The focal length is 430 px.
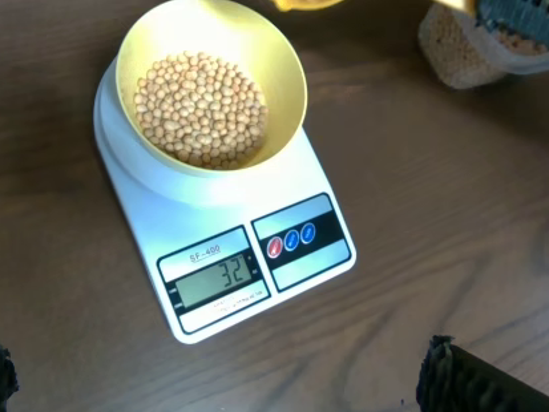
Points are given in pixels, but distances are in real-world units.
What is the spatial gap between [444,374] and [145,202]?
232 mm

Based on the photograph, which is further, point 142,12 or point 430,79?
point 430,79

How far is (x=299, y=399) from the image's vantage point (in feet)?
1.019

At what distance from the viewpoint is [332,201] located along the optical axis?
0.339 m

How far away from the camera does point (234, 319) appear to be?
0.967 feet

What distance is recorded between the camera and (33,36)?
1.021 ft

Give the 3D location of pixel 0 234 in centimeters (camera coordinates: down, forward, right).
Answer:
(1.9, 26.8, -18.3)

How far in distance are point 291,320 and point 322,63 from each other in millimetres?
228

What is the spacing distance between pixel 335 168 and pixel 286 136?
0.104m

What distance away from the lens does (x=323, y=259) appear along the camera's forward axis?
0.328 metres

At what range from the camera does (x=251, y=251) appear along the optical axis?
30.6 centimetres

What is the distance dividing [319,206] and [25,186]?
213 millimetres

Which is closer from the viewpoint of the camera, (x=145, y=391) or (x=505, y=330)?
(x=145, y=391)

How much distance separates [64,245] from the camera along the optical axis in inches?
11.04

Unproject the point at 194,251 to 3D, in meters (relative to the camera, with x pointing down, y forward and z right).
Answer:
(0.031, 0.290, -0.055)

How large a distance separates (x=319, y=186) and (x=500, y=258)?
0.189 meters

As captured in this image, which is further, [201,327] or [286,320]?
[286,320]

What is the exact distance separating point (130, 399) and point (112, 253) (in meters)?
0.098

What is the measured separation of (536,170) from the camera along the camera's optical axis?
1.479 feet

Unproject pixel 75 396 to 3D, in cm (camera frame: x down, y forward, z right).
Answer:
(12.3, 26.0, -12.8)

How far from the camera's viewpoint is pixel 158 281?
0.278m

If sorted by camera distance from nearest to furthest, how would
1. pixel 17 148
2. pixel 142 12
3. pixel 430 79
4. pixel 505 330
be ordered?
pixel 17 148
pixel 142 12
pixel 505 330
pixel 430 79

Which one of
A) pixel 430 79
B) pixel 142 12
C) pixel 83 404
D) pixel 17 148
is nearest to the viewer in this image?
pixel 83 404
